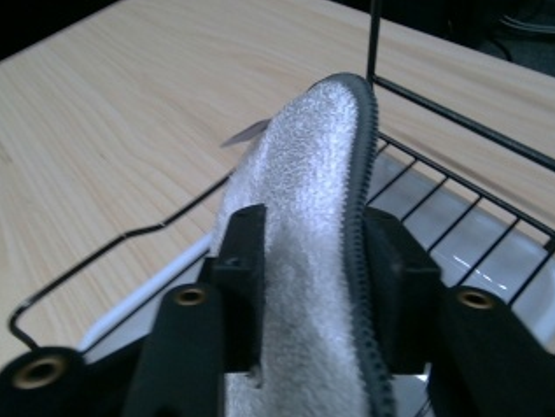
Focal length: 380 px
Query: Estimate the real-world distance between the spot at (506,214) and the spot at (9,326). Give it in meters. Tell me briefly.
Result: Straight line: 0.274 m.
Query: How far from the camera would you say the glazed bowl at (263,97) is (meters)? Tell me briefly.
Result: I can't tell, because I don't see any glazed bowl.
